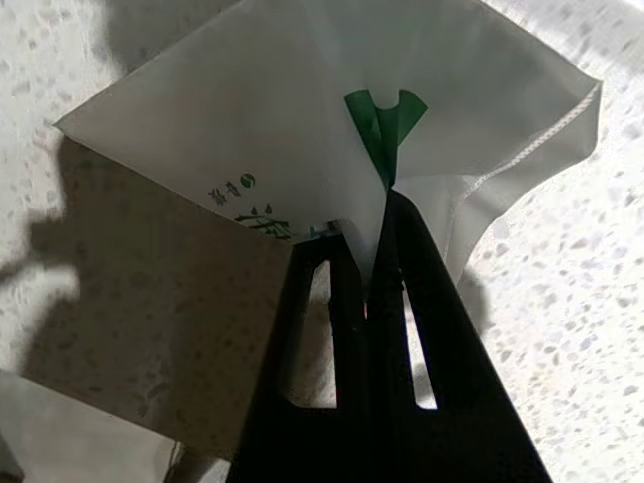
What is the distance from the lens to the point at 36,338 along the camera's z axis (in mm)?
204

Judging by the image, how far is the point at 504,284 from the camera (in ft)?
0.677

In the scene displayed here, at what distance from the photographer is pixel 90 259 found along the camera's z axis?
19.7cm

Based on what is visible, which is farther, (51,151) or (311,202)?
(51,151)

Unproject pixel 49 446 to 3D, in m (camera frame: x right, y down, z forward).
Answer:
(-0.496, 0.372, 1.167)

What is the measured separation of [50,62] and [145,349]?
9.1 cm

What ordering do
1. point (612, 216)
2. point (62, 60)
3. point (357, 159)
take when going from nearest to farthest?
1. point (357, 159)
2. point (62, 60)
3. point (612, 216)

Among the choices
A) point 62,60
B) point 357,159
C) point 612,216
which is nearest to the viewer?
point 357,159

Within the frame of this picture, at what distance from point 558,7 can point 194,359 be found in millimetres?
151

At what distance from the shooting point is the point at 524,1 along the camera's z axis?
181 mm

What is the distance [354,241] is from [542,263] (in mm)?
106

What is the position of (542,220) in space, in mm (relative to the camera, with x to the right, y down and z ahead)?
(67, -6, 200)

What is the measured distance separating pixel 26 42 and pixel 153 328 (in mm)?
91

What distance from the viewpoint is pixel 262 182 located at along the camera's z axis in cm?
12.9

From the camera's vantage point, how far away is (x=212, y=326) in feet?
0.677

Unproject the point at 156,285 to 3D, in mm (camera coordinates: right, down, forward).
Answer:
(-52, 14, 201)

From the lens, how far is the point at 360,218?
0.402ft

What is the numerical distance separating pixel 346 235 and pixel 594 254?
0.116 meters

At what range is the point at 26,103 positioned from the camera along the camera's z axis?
0.596 feet

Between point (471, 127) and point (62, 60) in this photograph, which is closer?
point (471, 127)

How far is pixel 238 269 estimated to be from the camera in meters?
0.200

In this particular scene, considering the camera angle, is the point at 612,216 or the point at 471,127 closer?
the point at 471,127

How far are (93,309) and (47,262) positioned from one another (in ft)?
0.066
